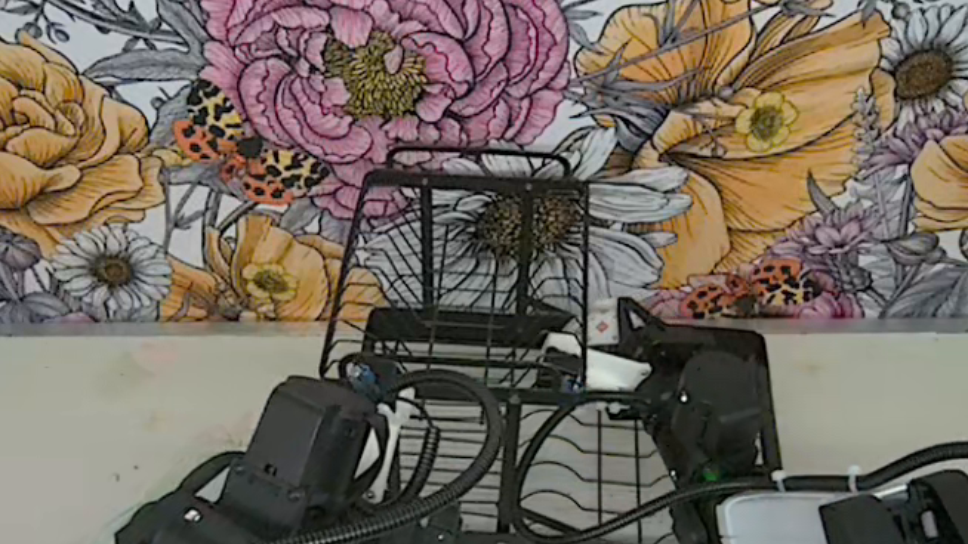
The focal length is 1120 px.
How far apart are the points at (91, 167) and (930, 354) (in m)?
0.91
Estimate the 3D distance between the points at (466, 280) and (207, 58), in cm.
36.6
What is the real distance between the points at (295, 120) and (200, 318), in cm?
29.4
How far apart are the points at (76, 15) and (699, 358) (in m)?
0.62
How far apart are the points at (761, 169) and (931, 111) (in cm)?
16.3
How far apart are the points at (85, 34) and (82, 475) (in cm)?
41.5
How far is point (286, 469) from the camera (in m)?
0.62
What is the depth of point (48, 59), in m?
1.03
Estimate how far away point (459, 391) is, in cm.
68.0
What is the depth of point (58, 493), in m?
1.10
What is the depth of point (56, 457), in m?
1.12
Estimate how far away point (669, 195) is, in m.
1.15
